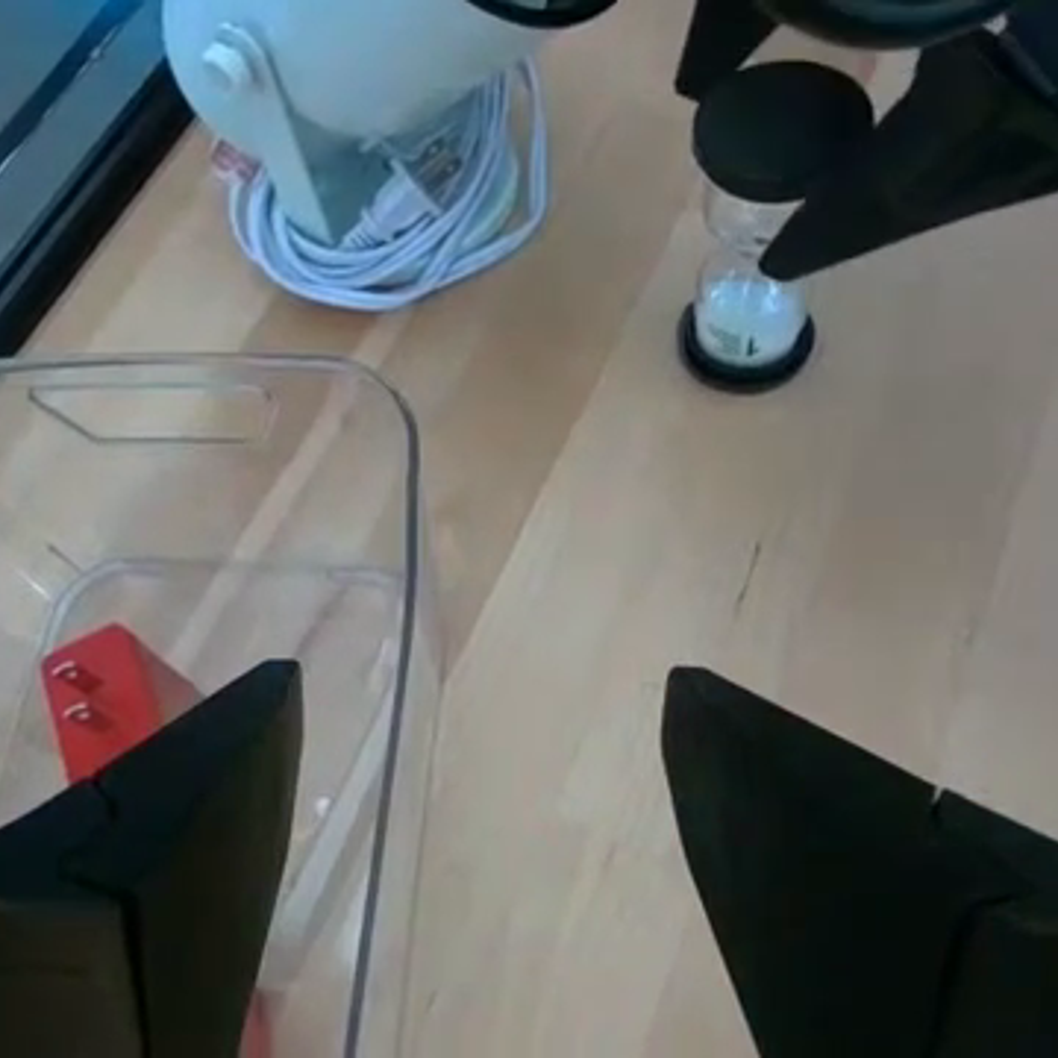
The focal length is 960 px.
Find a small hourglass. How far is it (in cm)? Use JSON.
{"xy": [783, 116], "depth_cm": 25.9}
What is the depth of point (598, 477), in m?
0.332
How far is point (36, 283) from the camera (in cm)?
41.7
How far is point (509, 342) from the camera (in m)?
0.364
